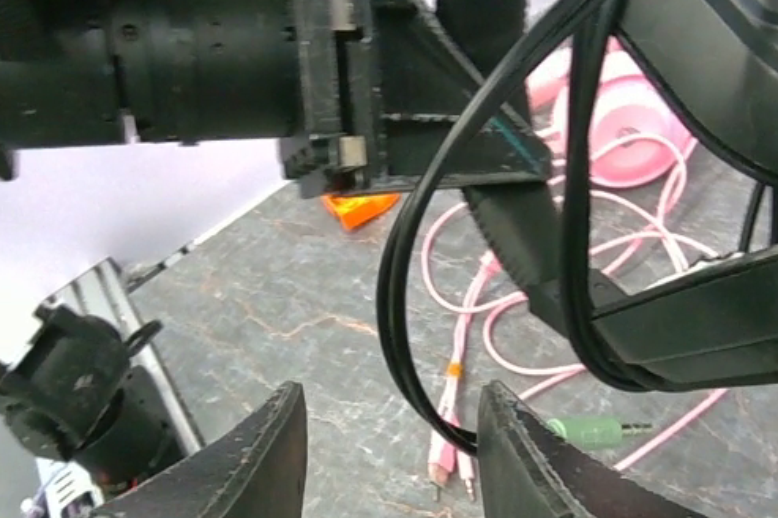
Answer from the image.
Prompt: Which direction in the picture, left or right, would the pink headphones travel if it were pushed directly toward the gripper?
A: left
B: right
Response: A

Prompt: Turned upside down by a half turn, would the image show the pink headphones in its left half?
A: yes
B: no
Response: A

